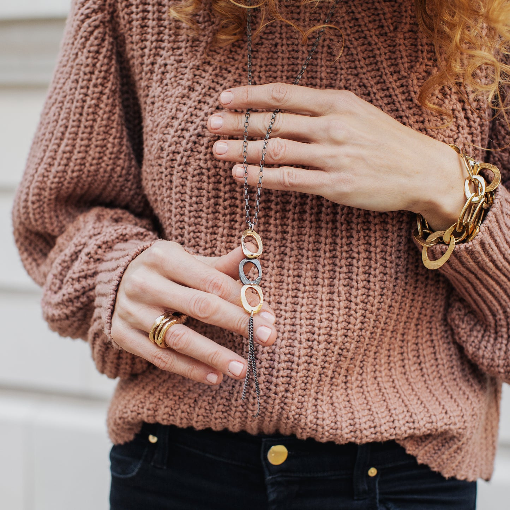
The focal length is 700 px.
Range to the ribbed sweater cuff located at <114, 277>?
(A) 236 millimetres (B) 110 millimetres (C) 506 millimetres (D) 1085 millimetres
C
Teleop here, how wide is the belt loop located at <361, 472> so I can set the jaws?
10 millimetres
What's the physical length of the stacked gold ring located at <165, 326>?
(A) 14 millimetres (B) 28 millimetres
B
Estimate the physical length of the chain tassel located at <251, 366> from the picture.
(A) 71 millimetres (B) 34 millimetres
A
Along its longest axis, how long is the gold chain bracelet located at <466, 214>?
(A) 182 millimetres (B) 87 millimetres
B
